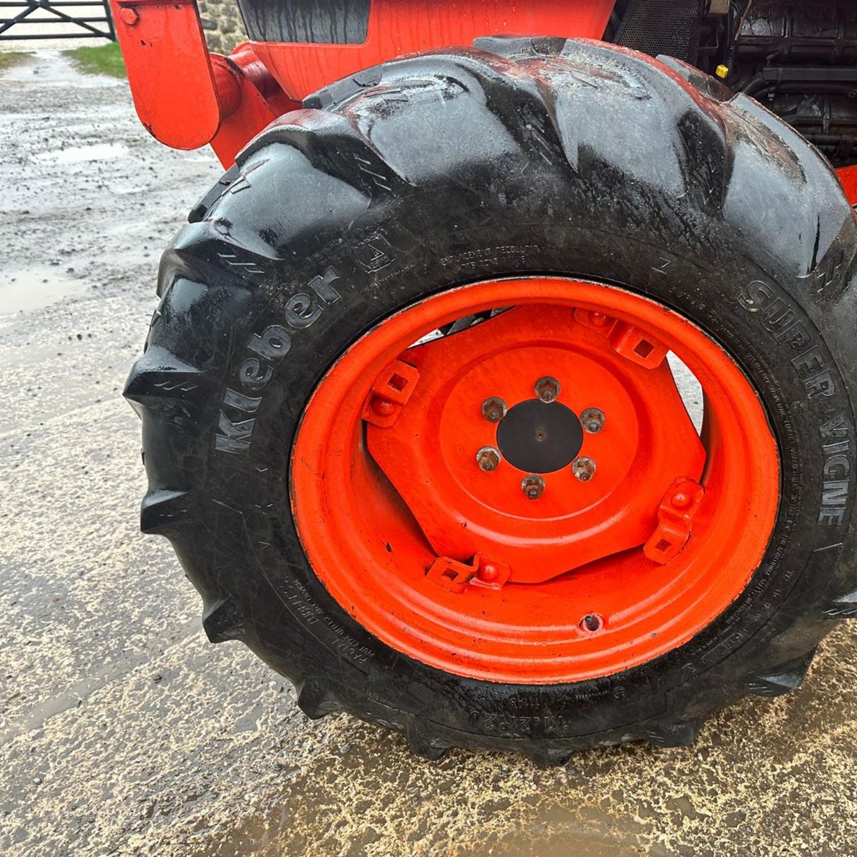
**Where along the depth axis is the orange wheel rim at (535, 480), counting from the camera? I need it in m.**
1.300 metres.

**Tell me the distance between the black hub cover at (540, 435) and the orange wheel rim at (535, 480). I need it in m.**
0.060 metres.

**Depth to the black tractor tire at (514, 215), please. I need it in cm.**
101.4 centimetres.

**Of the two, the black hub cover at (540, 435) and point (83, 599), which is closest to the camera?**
The black hub cover at (540, 435).

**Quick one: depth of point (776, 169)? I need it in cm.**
102.9 centimetres.

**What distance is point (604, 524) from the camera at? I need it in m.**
1.320 metres.

